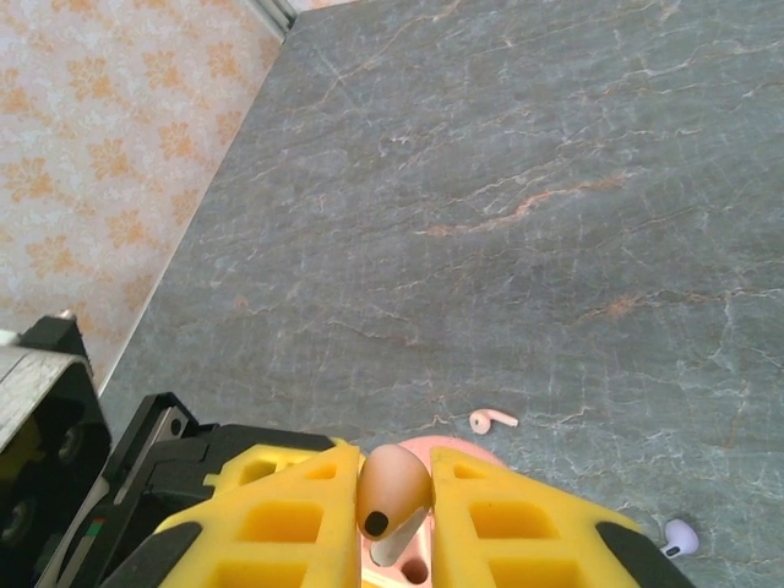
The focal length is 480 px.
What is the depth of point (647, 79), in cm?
37.7
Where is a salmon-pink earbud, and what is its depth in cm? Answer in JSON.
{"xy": [392, 480], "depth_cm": 7.9}
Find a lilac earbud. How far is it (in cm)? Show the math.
Pixel: (680, 535)
Edges: (679, 520), (679, 556)
Size in the image = 556 - 520 = 36 px
Physical size ~ 1.8 cm
Distance = focal length * physical size / size in the image = 480 * 1.8 / 36 = 24.0 cm
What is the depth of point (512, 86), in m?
0.445
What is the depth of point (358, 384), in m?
0.407
